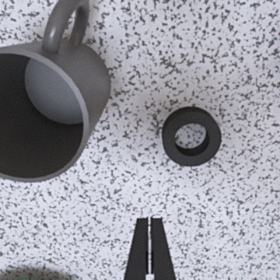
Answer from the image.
### Which way to the mug at pixel (30, 100) from the tool tip, left or right? Tell me briefly.
My answer: left.

### Determine the left-right offset of the roll of tape at pixel (198, 151) from the fingertips. (Unit: centimetres) Tell me briefly.
4.7 centimetres to the right.

### Camera frame question: should the TCP go up or down to point at the mug at pixel (30, 100)? Tell me briefly.
Up, in the image.

